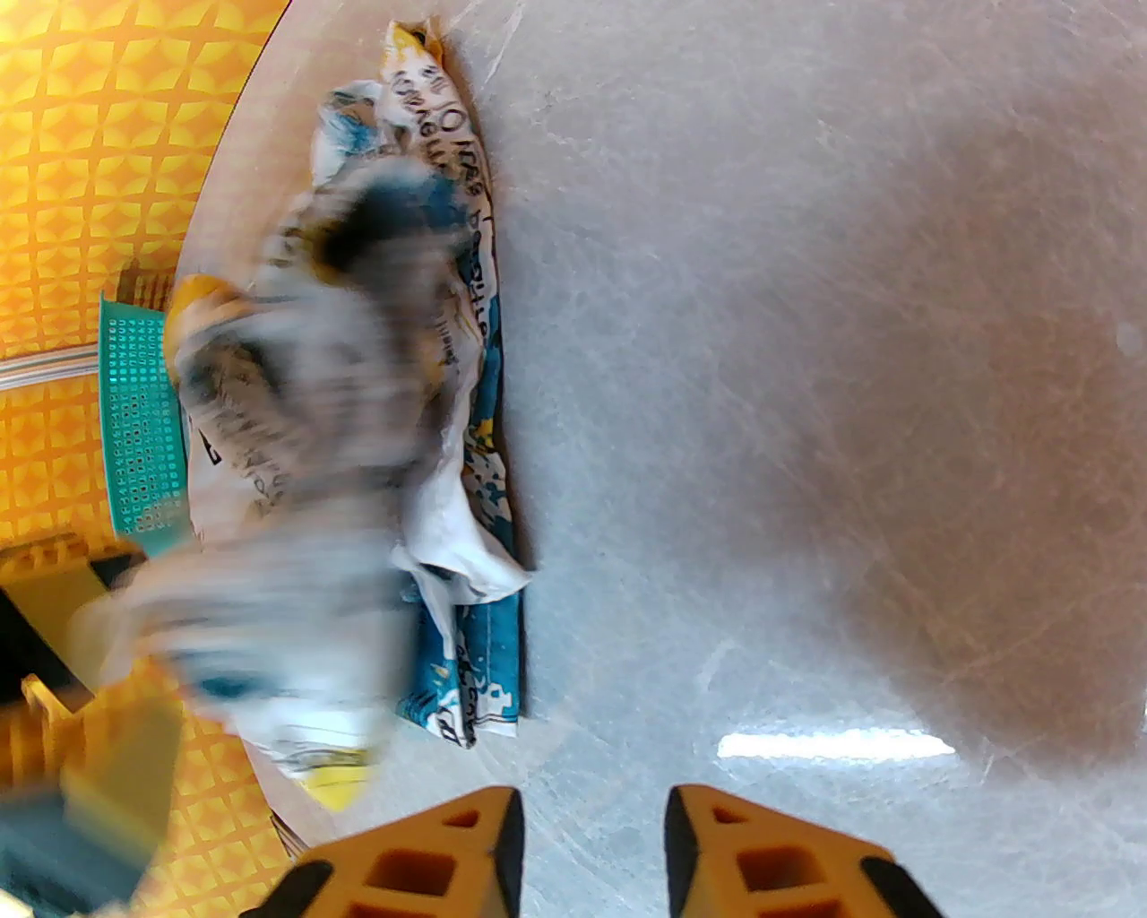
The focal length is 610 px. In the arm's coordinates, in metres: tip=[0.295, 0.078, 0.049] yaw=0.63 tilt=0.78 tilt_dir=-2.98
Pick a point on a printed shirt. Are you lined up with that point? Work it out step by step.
Printed shirt: pixel (474, 429)
Going straight down, the gripper lands at: (726, 686)
Gap right in the image: about -0.070 m
Gap up in the image: about 0.053 m
Image right, in the arm's axes = (cos(yaw), sin(yaw)) = (cos(0.63), sin(0.63)) = (0.808, 0.589)
Image up, in the arm's axes = (-sin(yaw), cos(yaw)) = (-0.589, 0.808)
Move = gap right * image right + gap up * image up = -0.070 * (0.808, 0.589) + 0.053 * (-0.589, 0.808) = (-0.088, 0.002) m
Goal = tip + move = (0.295, 0.078) + (-0.088, 0.002) = (0.207, 0.080) m
Length of the move = sqrt((-0.088)^2 + 0.002^2) = 0.088 m
Lined up (within 0.02 m)? 0.088 >= 0.02, so no
